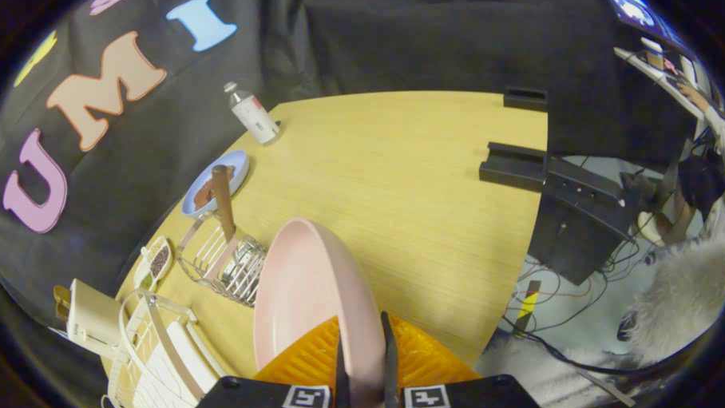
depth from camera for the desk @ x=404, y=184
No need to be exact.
340 millimeters
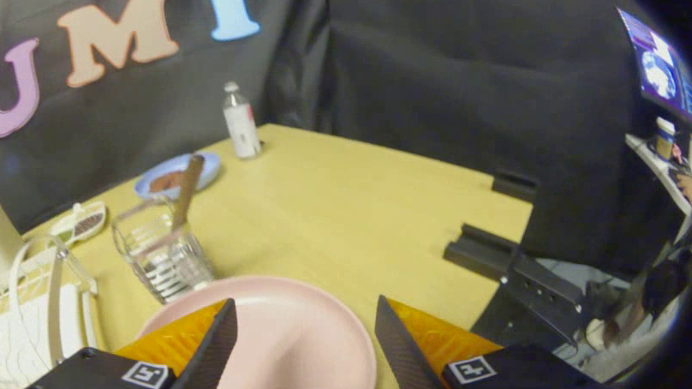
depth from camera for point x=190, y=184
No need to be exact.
198 millimeters
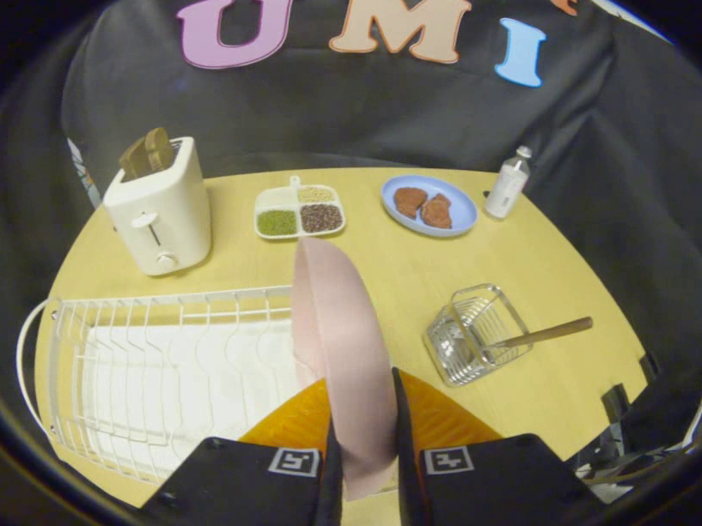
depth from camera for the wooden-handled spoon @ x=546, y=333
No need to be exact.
217 millimeters
